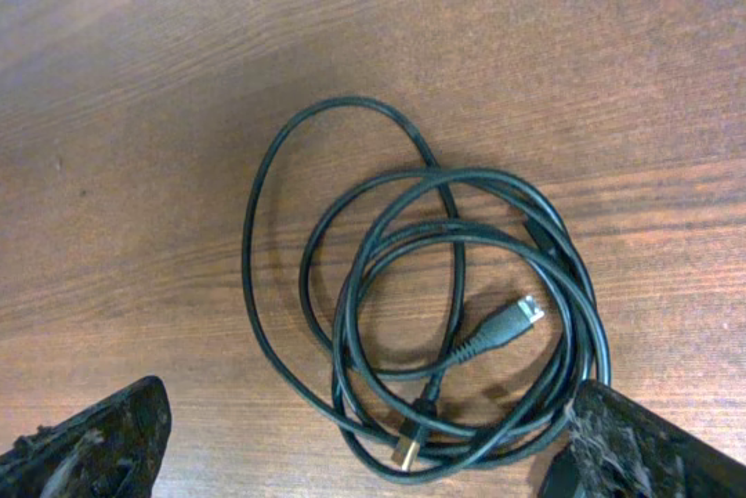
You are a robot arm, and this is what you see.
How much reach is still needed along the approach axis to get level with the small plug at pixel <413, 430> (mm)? 82 mm from the fingertips.
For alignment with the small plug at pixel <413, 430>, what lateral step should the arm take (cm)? It's 1.9 cm right.
